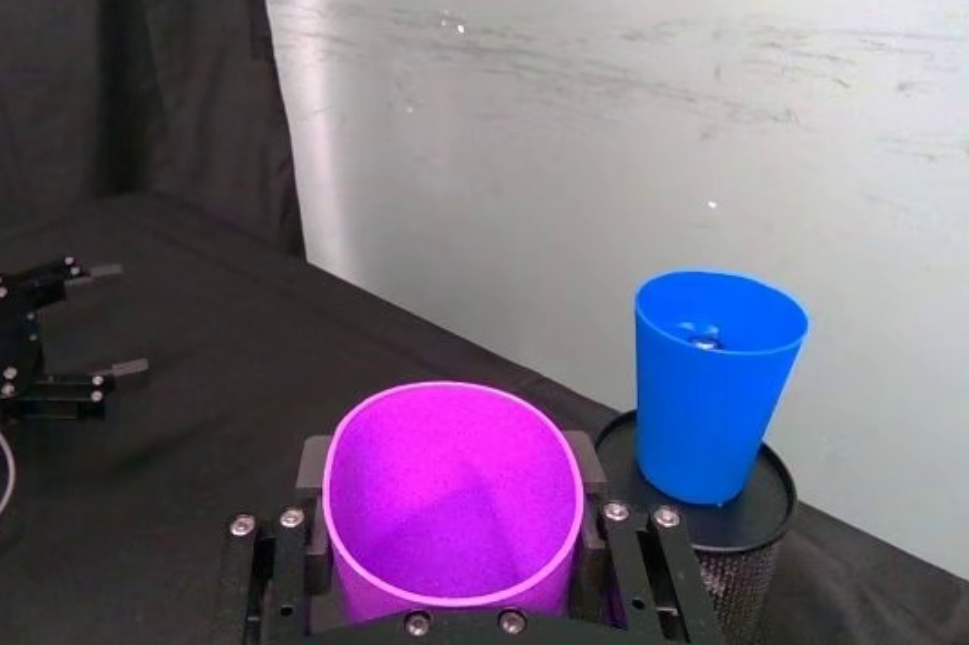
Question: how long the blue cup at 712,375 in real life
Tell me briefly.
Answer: The maximum extent of the blue cup at 712,375 is roughly 9.7 cm.

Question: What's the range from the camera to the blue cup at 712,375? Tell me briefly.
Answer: The range from the camera to the blue cup at 712,375 is 25.8 cm.

